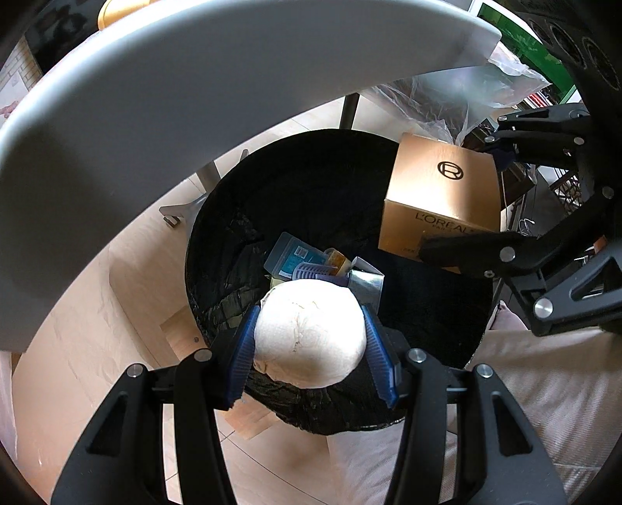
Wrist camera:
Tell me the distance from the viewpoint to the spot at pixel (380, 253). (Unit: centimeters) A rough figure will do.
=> It's about 29 cm away.
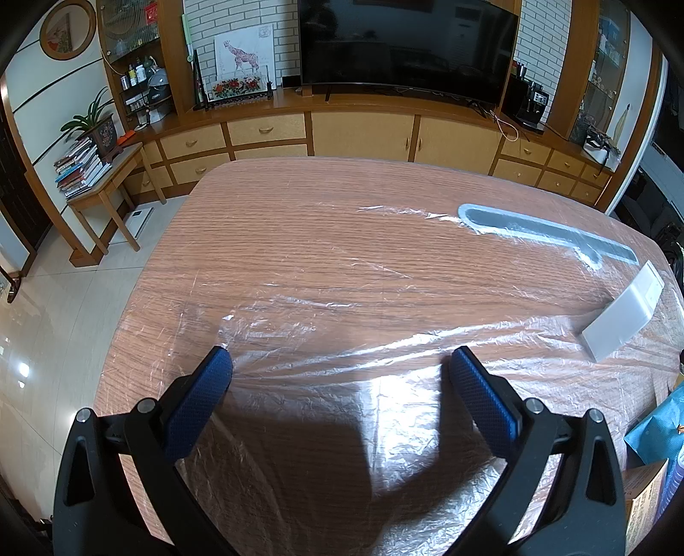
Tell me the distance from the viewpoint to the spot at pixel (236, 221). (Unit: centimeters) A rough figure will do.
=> It's about 18 cm away.
